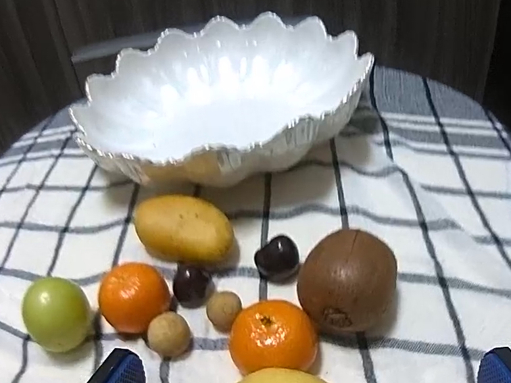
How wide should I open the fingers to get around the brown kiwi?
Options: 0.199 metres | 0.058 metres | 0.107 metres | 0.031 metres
0.058 metres
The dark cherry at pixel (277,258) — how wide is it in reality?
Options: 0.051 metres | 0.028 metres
0.028 metres
